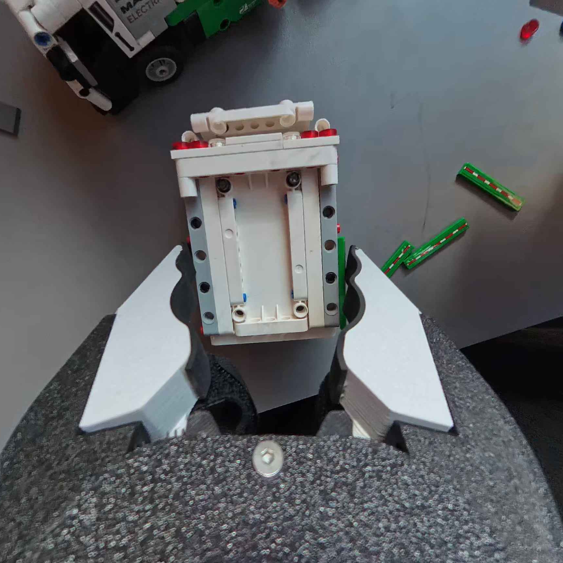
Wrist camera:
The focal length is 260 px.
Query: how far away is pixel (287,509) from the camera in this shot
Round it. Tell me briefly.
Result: Looking through the camera, pixel (287,509) is about 4 cm away.
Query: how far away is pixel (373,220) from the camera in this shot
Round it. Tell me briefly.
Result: Looking through the camera, pixel (373,220) is about 18 cm away.
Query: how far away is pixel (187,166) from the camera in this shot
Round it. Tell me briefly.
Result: Looking through the camera, pixel (187,166) is about 11 cm away.
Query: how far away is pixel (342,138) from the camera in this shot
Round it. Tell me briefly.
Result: Looking through the camera, pixel (342,138) is about 17 cm away.
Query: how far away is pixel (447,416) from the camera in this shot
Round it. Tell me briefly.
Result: Looking through the camera, pixel (447,416) is about 6 cm away.
